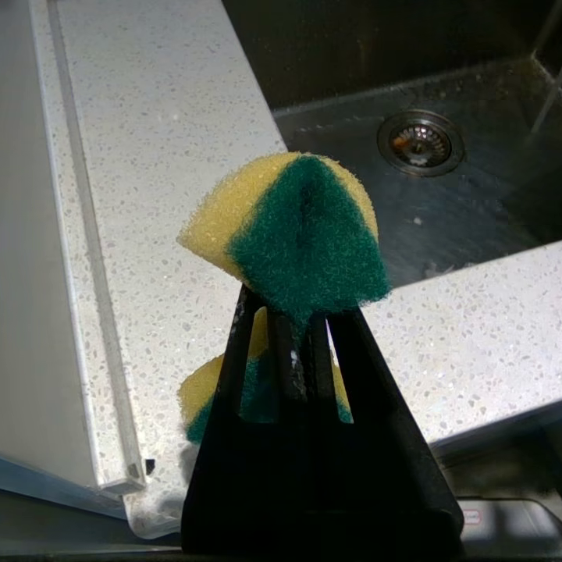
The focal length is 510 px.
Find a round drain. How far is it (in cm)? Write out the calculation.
Location: (421, 145)
Endpoints: (378, 143), (462, 143)
Apparent size = 462 - 378 = 84 px
True size ≈ 11.7 cm
Distance = focal length * true size / apparent size = 510 * 11.7 / 84 = 71.0 cm
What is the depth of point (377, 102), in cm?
72.8
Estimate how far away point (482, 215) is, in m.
0.642
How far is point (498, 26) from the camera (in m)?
0.700
